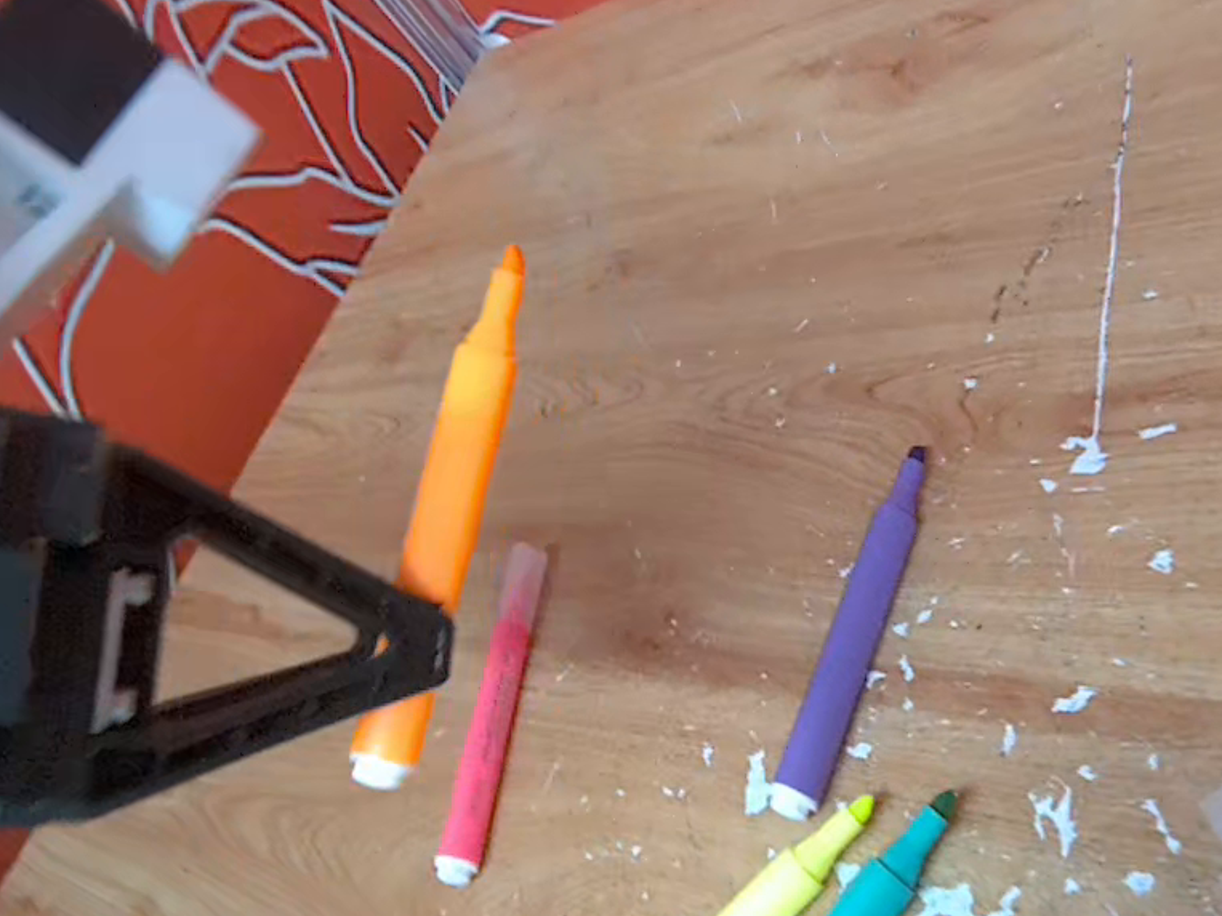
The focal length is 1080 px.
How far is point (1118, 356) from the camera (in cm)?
34.8
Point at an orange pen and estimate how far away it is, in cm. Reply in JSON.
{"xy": [444, 527], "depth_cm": 27.2}
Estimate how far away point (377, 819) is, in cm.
44.1
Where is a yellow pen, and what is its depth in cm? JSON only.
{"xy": [785, 887], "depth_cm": 30.7}
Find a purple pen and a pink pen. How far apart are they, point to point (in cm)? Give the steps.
Purple pen: at (872, 586), depth: about 34.4 cm
Pink pen: at (476, 787), depth: about 40.3 cm
Difference across the image: about 15.7 cm
Depth difference = 40.3 - 34.4 = 5.9 cm
Total distance = sqrt(difference across the image^2 + depth difference^2) = sqrt(15.7^2 + 5.9^2) = 16.8 cm
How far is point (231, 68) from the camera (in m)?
0.739
